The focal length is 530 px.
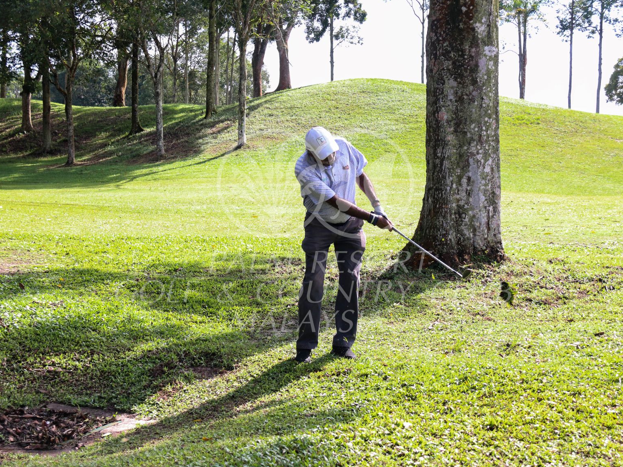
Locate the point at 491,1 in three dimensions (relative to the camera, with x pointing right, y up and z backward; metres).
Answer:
(2.76, 3.57, -8.13)

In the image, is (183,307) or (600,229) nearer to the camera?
(183,307)

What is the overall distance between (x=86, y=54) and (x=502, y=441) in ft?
117

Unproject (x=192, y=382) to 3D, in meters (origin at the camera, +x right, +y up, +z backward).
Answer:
(-1.23, -1.54, -5.53)

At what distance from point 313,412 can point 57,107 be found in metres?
52.5

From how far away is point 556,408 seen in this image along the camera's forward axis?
168 inches

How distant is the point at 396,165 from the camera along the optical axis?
2784 centimetres

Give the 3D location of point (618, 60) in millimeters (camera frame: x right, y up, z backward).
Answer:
(37578, 21142, -64726)

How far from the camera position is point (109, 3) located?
29885 millimetres

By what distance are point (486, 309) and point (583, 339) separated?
1535 mm

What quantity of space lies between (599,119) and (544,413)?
3736 cm

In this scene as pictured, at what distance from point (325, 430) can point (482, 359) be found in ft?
7.01

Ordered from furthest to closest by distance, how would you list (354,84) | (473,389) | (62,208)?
(354,84)
(62,208)
(473,389)

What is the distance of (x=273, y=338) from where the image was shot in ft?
21.7

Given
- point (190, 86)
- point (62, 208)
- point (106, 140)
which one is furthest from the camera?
point (190, 86)

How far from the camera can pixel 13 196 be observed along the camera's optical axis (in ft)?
60.3

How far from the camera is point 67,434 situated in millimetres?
4542

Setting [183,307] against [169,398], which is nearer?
[169,398]

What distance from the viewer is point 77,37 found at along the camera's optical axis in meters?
31.9

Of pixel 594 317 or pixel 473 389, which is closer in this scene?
pixel 473 389

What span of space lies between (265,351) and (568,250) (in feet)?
20.3

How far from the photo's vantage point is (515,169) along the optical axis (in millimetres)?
25785

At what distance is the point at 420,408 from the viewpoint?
4414 mm
